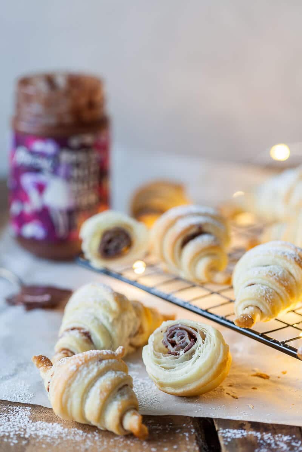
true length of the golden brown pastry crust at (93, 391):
0.067m
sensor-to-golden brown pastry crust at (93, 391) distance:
0.415m
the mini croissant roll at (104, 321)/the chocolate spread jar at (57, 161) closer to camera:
The mini croissant roll
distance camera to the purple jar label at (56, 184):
0.582m
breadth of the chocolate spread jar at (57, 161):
0.067m
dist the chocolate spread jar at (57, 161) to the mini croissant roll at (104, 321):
0.155m
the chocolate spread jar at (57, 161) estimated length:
0.126m
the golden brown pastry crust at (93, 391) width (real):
0.042m
